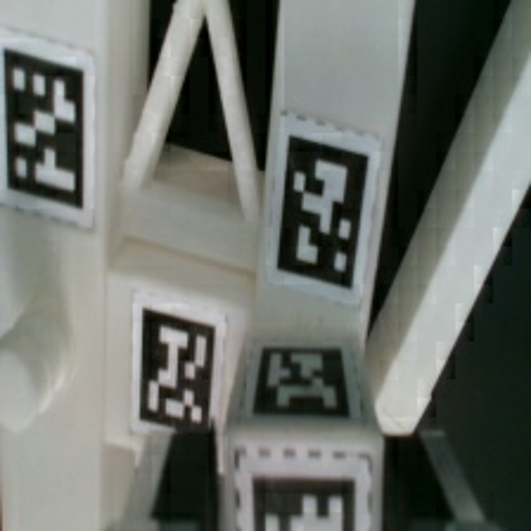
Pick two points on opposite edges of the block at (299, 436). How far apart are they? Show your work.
Actual size ≈ 2.7 cm
Edges: (228, 436), (380, 436)
Size in pixels = 380 − 228 = 152 px
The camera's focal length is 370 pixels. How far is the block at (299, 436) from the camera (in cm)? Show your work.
Distance from the camera = focal length × actual size / size in pixels = 370 × 2.7 / 152 = 6.6 cm
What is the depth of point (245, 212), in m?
0.107
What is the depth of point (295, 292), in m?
0.102
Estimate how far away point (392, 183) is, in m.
0.194
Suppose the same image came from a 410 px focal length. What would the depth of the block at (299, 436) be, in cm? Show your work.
Distance from the camera = focal length × actual size / size in pixels = 410 × 2.7 / 152 = 7.3 cm
